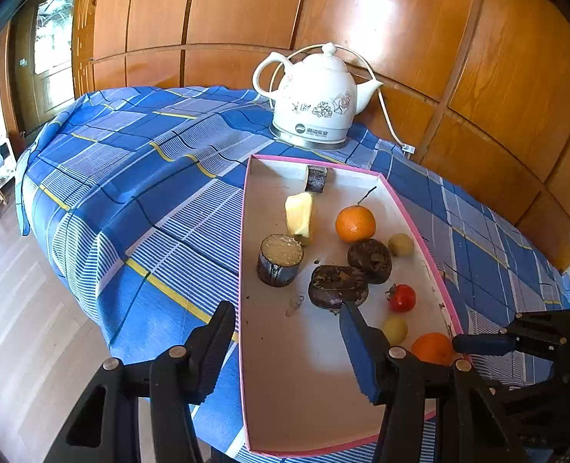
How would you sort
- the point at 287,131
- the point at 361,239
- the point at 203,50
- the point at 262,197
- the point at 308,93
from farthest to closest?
the point at 203,50 > the point at 287,131 > the point at 308,93 > the point at 262,197 > the point at 361,239

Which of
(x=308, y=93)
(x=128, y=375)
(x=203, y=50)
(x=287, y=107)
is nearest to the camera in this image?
(x=128, y=375)

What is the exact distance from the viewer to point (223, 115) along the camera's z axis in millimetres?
404

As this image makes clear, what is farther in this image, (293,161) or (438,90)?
(438,90)

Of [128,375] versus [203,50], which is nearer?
[128,375]

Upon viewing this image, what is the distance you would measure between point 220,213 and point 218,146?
0.479 ft

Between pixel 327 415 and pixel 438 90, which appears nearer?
pixel 327 415

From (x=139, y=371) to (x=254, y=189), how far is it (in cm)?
23.6

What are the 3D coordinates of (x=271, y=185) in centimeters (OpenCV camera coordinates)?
(-1.6, -5.7, 28.9)

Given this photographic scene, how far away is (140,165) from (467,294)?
46.7 cm

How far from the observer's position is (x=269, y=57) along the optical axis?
338 millimetres

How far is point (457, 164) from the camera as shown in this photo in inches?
17.98

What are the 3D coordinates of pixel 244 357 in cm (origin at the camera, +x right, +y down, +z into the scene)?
(-2.8, 8.6, 14.5)

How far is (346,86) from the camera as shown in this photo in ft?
1.10

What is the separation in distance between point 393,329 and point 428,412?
3.46 inches

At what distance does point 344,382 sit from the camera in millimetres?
142

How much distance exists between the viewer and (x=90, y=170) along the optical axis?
0.27 metres

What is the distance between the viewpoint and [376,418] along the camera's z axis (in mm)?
122

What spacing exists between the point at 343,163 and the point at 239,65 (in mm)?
456

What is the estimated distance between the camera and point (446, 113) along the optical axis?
404 millimetres

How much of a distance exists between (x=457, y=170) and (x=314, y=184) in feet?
1.47

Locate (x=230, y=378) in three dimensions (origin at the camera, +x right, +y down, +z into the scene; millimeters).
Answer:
(-38, 102, 139)

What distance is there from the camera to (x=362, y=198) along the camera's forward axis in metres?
0.31
